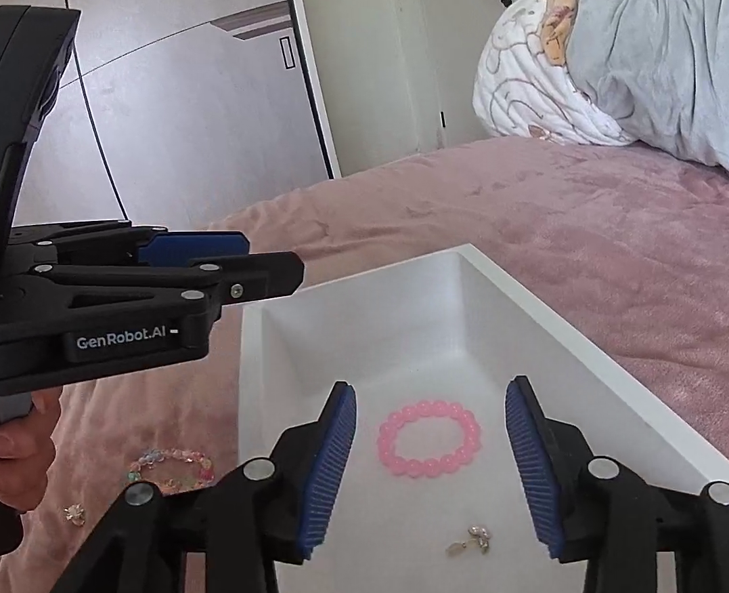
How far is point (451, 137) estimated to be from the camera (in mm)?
2457

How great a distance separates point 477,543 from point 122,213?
1.78 meters

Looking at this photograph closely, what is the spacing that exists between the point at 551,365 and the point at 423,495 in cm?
11.8

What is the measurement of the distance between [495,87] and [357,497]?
0.82 metres

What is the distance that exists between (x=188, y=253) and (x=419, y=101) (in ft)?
8.33

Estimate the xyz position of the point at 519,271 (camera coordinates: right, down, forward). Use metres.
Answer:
(0.165, -0.027, 0.423)

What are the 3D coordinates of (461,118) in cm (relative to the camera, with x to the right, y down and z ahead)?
(55.2, -105.6, 225.2)

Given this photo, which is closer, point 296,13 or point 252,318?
point 252,318

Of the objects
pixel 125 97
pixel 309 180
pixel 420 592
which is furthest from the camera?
pixel 309 180

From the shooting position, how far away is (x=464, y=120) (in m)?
2.23

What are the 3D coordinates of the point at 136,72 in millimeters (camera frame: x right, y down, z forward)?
(-945, -854, 1294)

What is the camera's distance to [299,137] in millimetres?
1683

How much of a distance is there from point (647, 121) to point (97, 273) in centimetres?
78.2

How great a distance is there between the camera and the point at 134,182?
4.895ft

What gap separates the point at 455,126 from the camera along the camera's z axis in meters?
2.35

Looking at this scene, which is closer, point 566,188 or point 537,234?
point 537,234

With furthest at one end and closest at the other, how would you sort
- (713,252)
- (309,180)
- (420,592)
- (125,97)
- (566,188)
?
(309,180) → (125,97) → (566,188) → (713,252) → (420,592)

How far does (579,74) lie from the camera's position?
1.983 feet

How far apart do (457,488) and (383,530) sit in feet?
0.18

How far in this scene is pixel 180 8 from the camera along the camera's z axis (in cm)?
123.9

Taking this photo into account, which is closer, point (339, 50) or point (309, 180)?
point (309, 180)

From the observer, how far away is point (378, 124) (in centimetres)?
237.7

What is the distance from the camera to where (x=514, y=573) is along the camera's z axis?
7.16 inches
